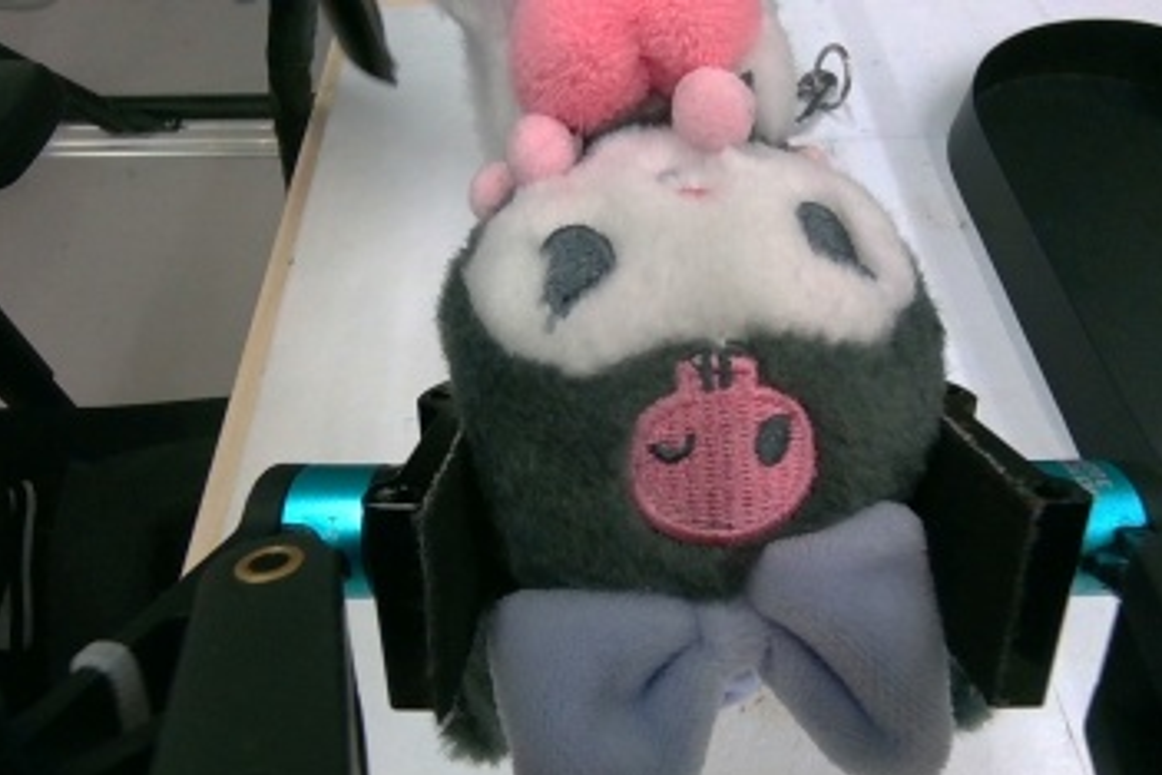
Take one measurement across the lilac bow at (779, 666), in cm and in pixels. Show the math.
Actual size ≈ 4.2 cm
Endpoints: (504, 721), (942, 635)
Apparent size = √((942 − 504)² + (721 − 635)²) = 446 px
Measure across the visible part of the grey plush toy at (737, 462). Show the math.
Actual size ≈ 4.4 cm
Endpoints: (471, 462), (921, 462)
Apparent size = 921 − 471 = 450 px
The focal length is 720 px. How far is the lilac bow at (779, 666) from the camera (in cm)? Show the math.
Distance = focal length × actual size / apparent size = 720 × 4.2 / 446 = 6.8 cm
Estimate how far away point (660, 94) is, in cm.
7.1
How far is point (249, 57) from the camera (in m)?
1.469
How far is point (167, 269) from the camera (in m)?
1.210
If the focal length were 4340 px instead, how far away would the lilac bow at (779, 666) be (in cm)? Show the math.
Distance = focal length × actual size / apparent size = 4340 × 4.2 / 446 = 40.9 cm
